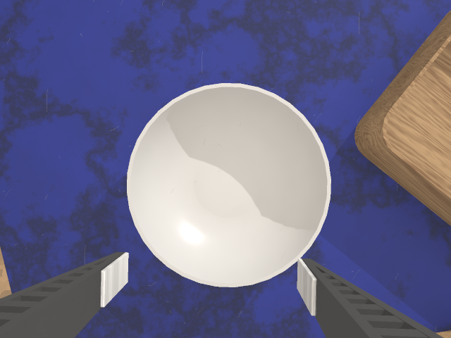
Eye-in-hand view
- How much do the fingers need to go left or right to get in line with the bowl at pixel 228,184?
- right 6 millimetres
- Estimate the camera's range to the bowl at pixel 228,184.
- 260 millimetres
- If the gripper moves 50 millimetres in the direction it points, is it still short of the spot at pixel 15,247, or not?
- yep
